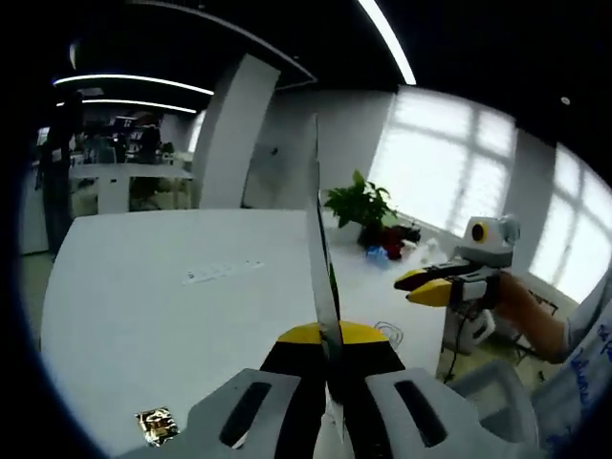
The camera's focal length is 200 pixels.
In the comparison between the surface at (274, 264) and the surface at (212, 142), the closer to the camera is the surface at (274, 264).
The distance between the lens and the white table located at (163, 316) is 27.5 cm.
Measured from the camera, the potted plant located at (367, 207) is 102.8 cm away.
Along the camera's viewing axis, the surface at (349, 236) is 107.0 cm out.
The thin label strip located at (222, 273) appears at a camera distance of 49.1 cm.
Relative to the camera, the surface at (405, 138) sits at a depth of 219.4 cm.
The surface at (261, 216) sits deeper in the scene than the surface at (366, 298), by 50.4 cm.
